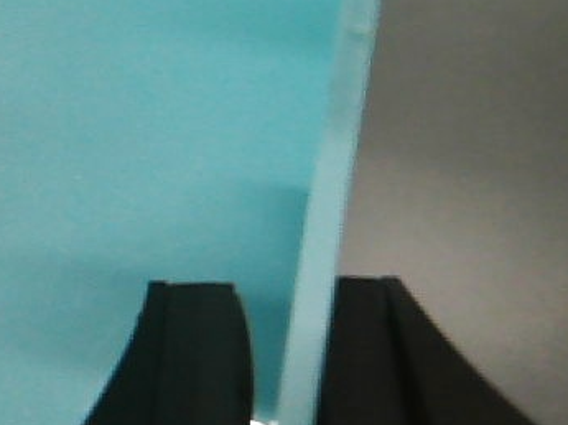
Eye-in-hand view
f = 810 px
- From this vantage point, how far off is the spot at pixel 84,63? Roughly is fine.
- 198 mm
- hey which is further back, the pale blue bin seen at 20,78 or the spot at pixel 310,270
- The pale blue bin seen at 20,78
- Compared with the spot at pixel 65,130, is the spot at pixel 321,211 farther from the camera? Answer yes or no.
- No
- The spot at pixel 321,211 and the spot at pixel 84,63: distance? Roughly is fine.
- 115 mm
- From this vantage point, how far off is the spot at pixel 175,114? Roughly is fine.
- 198 mm
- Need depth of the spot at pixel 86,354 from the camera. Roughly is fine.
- 197 mm
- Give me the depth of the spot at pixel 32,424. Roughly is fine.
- 199 mm
